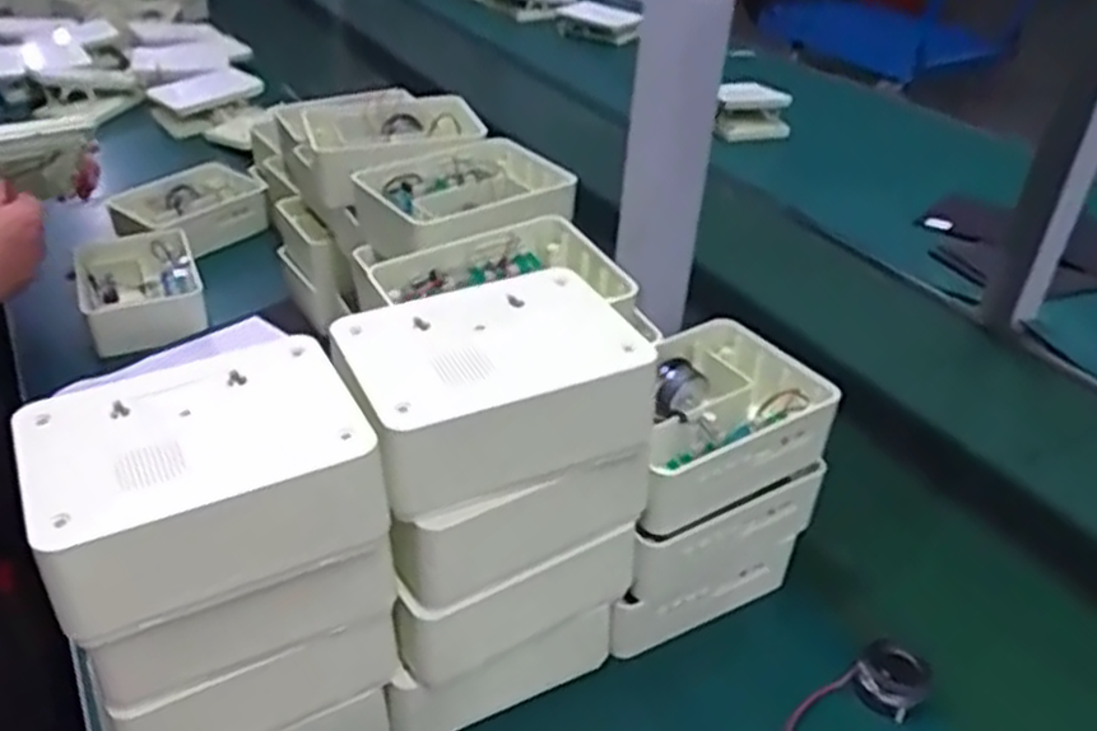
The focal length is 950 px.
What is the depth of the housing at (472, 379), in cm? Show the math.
Opposite edges: (373, 428), (653, 344)
Real span ~ 14.7 cm
Apparent span = sqrt((653 - 373)**2 + (428 - 344)**2) = 292 px
Depth = focal length * real span / apparent span = 950 * 14.7 / 292 = 47.8 cm
